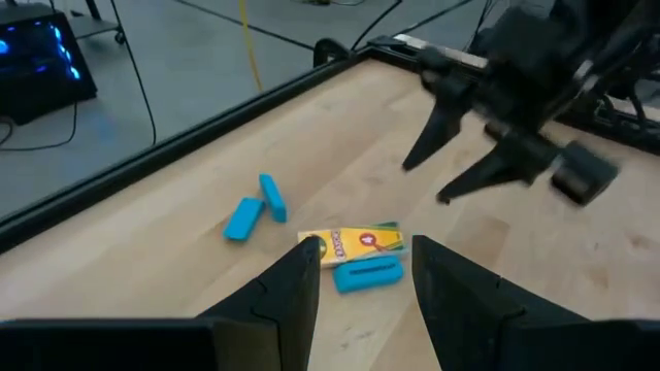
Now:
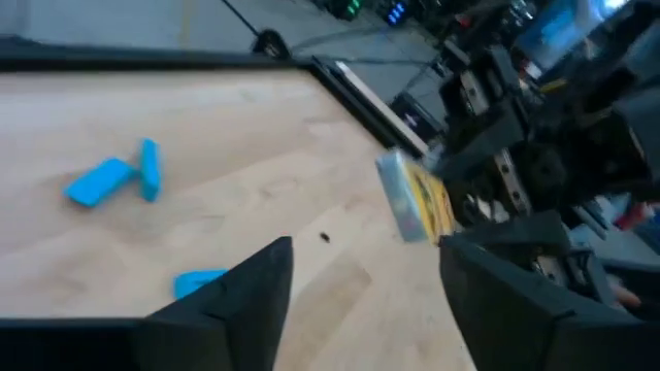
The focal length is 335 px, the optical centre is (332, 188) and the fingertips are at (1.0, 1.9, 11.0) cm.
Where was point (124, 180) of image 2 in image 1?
[259, 212]
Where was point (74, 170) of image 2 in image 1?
[224, 217]
